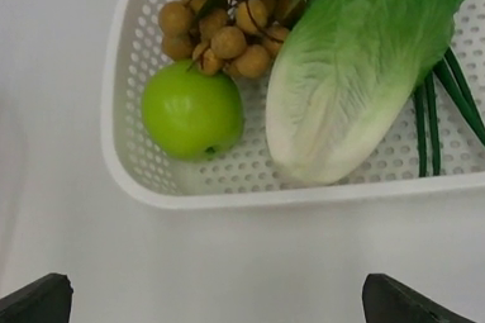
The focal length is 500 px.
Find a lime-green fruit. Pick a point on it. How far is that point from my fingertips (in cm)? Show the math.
Where the fingertips would meet: pixel (215, 283), depth ~ 14.9 cm
Lime-green fruit: pixel (191, 110), depth ~ 37.0 cm
Forward = object depth - fingertip depth = 37.0 - 14.9 = 22.1 cm
Right of the fingertips ~ -2.3 cm
Down from the fingertips ~ -9.8 cm
Total distance = sqrt(forward**2 + right**2 + down**2) = sqrt(22.1**2 + (-2.3)**2 + (-9.8)**2) = 24.3 cm
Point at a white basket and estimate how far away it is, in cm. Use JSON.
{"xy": [431, 180], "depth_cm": 28.5}
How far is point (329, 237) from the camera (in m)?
0.38
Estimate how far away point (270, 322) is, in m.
0.38
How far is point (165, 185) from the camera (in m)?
0.40
